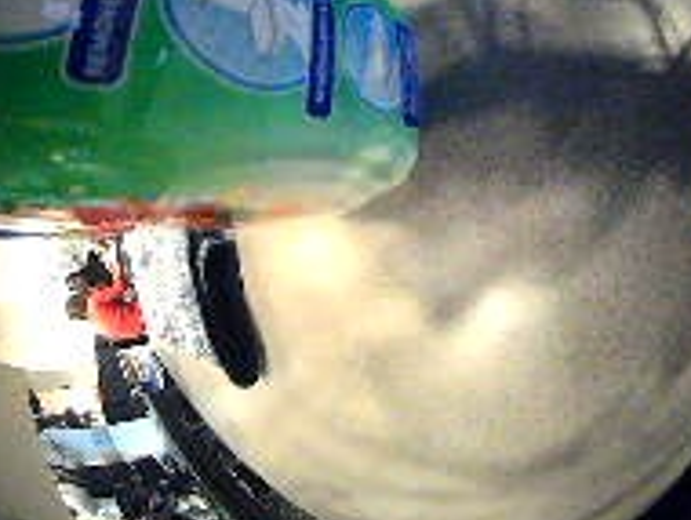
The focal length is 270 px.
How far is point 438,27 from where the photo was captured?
0.060 m

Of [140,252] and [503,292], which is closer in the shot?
[503,292]

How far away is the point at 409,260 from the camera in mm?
95

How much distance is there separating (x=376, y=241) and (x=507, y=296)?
0.047 meters

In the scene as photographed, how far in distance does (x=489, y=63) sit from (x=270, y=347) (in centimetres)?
17.8

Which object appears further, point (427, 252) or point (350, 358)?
point (350, 358)

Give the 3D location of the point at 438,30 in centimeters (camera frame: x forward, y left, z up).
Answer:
(6.1, -3.1, 6.5)

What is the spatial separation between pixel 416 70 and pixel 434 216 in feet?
0.152

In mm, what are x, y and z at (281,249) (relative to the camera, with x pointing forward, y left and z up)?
(140, 32, 4)

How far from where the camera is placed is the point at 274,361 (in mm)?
174

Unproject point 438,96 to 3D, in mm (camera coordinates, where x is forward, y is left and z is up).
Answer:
(70, -30, 46)

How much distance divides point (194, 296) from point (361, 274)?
0.115 metres

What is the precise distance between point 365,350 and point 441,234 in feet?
0.200

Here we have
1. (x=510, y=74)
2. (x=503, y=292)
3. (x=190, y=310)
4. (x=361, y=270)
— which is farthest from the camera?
(x=190, y=310)

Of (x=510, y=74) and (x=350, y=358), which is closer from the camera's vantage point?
(x=510, y=74)

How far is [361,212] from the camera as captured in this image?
102 mm

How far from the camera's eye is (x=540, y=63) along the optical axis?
0.050m

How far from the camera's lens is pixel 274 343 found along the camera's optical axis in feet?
0.552

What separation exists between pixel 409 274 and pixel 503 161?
0.047 meters

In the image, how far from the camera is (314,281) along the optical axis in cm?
12.9

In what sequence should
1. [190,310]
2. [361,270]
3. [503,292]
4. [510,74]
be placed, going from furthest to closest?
[190,310]
[361,270]
[503,292]
[510,74]

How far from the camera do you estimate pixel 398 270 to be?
9.9 centimetres

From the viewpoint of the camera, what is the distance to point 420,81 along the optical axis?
0.234 feet
